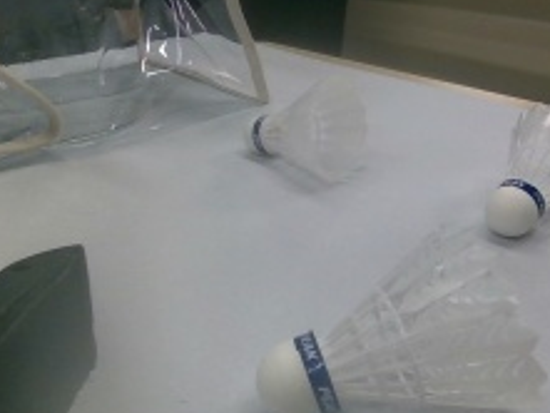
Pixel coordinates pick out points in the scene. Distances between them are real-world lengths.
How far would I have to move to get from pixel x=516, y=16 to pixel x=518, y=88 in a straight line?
around 19.2 cm
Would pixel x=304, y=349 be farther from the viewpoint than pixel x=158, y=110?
no
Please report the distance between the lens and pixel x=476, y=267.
around 15.3 cm
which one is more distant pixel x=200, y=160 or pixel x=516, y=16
pixel x=516, y=16
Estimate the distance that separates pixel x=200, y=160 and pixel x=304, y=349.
around 21.9 cm
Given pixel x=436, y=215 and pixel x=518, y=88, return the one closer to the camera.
pixel x=436, y=215
